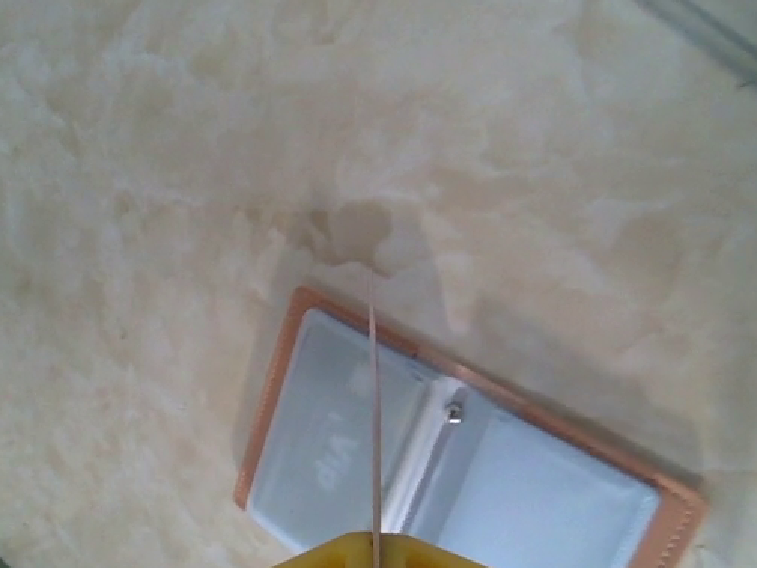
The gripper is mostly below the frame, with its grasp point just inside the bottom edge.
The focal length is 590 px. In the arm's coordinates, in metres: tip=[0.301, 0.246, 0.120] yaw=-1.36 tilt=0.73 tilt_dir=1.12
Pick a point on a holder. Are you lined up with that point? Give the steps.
Holder: pixel (464, 470)
Spot straight below the gripper: (572, 450)
Offset right in the image ≈ -0.035 m
Offset up in the image ≈ -0.011 m
Image right, in the arm's axes = (cos(yaw), sin(yaw)) = (cos(-1.36), sin(-1.36)) = (0.209, -0.978)
Image up, in the arm's axes = (-sin(yaw), cos(yaw)) = (0.978, 0.209)
Move = offset right · image right + offset up · image up = -0.035 · (0.209, -0.978) + (-0.011) · (0.978, 0.209) = (-0.018, 0.032) m
Goal = tip + move = (0.301, 0.246) + (-0.018, 0.032) = (0.283, 0.278) m
Length of the move = √((-0.018)² + 0.032²) = 0.037 m
Lined up (within 0.02 m)? 0.037 ≥ 0.02, so no
